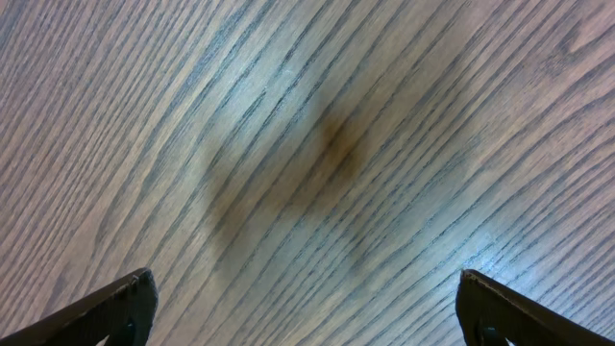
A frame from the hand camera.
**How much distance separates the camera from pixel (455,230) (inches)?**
6.0

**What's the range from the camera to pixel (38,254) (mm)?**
172

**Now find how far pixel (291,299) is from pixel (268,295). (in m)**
0.013

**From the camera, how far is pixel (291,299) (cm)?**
16.6

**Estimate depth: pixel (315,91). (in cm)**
14.4

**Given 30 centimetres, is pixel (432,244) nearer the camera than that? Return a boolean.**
True

